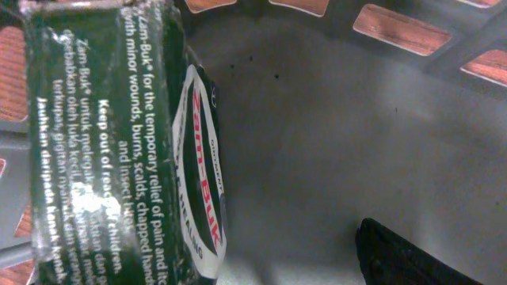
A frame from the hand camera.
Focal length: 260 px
What's the camera's distance to the dark green packet located at (x=119, y=234)? 0.044 m
right shift needed to reach the dark green packet located at (x=119, y=234)? no
